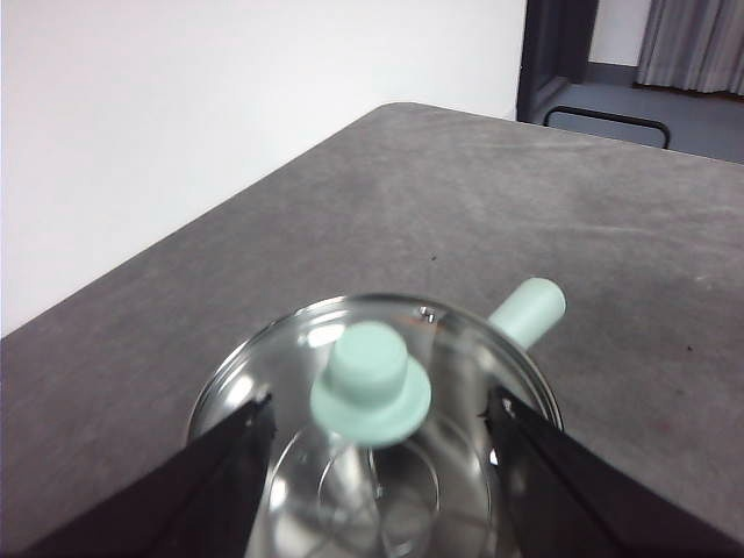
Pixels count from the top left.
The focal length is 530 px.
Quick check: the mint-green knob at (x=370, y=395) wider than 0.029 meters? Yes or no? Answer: Yes.
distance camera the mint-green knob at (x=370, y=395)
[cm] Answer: Roughly 20 centimeters from the viewpoint.
